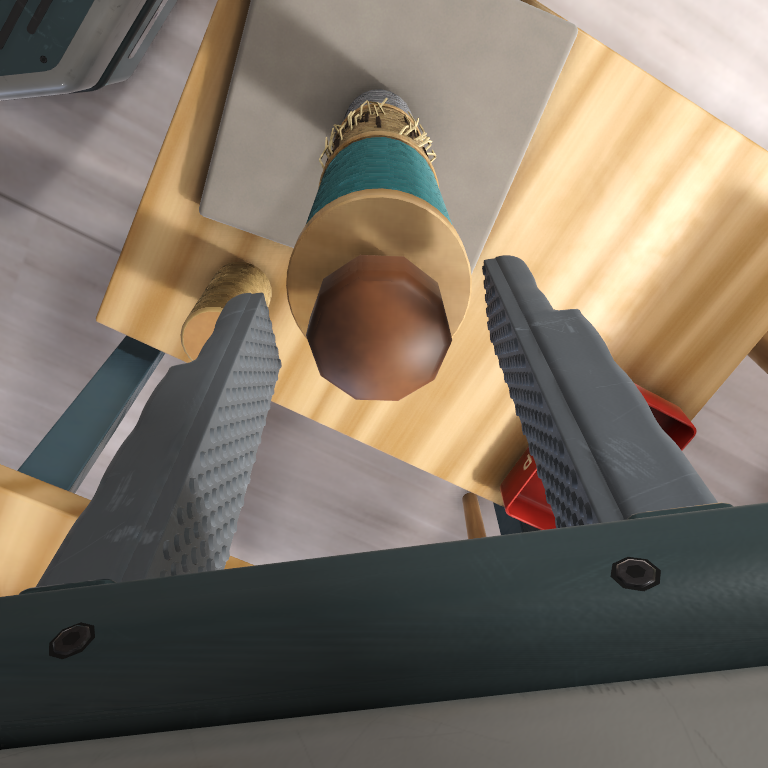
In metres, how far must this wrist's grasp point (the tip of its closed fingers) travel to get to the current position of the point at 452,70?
0.435

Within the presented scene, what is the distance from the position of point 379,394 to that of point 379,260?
0.120ft

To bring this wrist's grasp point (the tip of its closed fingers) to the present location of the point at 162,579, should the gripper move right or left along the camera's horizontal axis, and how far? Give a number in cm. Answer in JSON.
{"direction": "left", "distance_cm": 2.4}

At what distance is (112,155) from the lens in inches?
45.53

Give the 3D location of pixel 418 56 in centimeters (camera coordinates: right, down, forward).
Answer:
(2.8, -26.1, 56.6)

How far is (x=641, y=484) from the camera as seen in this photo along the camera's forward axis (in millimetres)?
100

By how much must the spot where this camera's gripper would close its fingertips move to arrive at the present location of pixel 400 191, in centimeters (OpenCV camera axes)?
(0.7, -4.0, 1.7)

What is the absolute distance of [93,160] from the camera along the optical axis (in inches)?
45.66

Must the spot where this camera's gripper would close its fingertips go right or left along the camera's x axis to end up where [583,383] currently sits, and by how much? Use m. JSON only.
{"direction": "right", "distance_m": 0.037}

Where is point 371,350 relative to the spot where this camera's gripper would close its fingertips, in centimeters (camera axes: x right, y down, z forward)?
(-0.2, 1.2, -2.1)

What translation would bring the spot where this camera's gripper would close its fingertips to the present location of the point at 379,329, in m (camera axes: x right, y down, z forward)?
(0.000, 0.006, -0.024)

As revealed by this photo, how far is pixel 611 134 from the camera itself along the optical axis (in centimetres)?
62.3

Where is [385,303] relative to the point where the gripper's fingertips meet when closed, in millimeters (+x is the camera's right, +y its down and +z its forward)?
(2, 0, -24)

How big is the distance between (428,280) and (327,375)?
0.038 metres

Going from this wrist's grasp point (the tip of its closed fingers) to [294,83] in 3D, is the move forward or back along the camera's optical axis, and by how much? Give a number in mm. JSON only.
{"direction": "forward", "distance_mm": 367}

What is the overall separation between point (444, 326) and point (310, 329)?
36mm

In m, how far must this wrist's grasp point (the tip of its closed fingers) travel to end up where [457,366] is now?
0.522

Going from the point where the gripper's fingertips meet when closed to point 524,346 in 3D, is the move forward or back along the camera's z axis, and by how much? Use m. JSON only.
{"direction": "back", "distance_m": 0.061}

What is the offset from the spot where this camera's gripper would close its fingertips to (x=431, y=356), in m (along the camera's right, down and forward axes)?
(0.014, 0.013, -0.016)

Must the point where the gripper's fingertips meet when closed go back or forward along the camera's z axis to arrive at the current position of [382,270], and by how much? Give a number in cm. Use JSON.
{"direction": "back", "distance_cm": 2.2}
